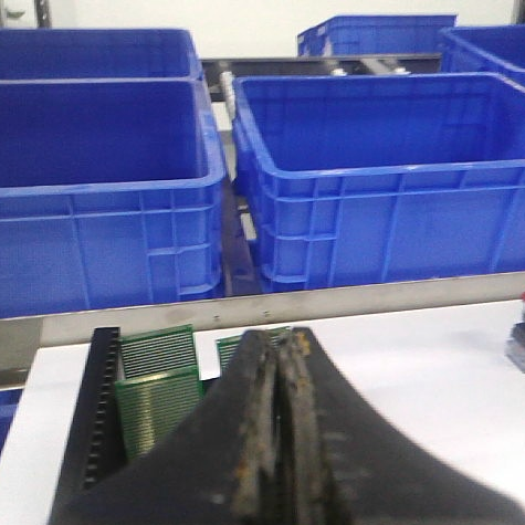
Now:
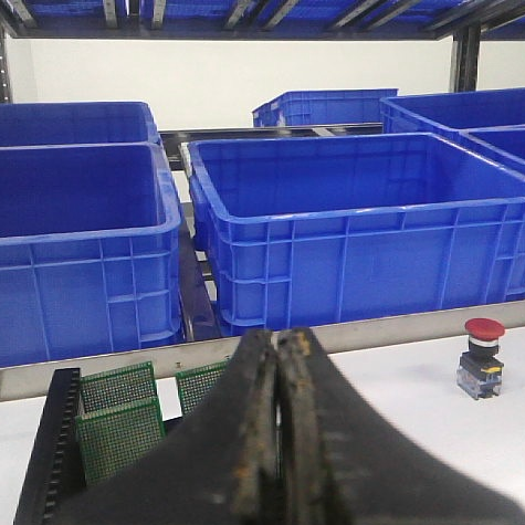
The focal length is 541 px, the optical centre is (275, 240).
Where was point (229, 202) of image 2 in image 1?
[273, 147]
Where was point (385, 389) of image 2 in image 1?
[429, 356]
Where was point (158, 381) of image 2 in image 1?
[197, 335]
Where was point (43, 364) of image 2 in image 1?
[83, 313]
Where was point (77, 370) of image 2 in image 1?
[117, 330]
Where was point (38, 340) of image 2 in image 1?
[77, 289]
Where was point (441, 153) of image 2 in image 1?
[506, 97]
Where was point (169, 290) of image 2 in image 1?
[210, 243]
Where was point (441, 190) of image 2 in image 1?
[502, 138]
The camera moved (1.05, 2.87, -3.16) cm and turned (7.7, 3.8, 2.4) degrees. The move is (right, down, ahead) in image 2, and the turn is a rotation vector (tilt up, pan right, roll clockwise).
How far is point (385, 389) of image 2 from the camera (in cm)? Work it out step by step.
Same point in image 1: (429, 356)
Lens distortion: small
Without the rotation = (429, 356) rotated by (-7.7, -3.8, -2.4) degrees = (402, 426)
Shift in y = 426 - 389 = 37 px
Pixels from centre = 426 - 240 = 186 px
Depth = (focal length * move down - pixels from centre * move ahead) / shift = (541 * 2.87 - 186 * (-3.16)) / 37 = (1552.67 - (-587.76)) / 37 = 2140.43 / 37 = 57.8 cm
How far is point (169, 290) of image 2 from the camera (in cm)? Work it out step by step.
Same point in image 1: (210, 243)
Lens distortion: small
Without the rotation = (210, 243) rotated by (-7.7, -3.8, -2.4) degrees = (174, 320)
Shift in y = 320 - 290 = 30 px
Pixels from centre = 320 - 240 = 80 px
Depth = (focal length * move down - pixels from centre * move ahead) / shift = (541 * 2.87 - 80 * (-3.16)) / 30 = (1552.67 - (-252.8)) / 30 = 1805.47 / 30 = 60.2 cm
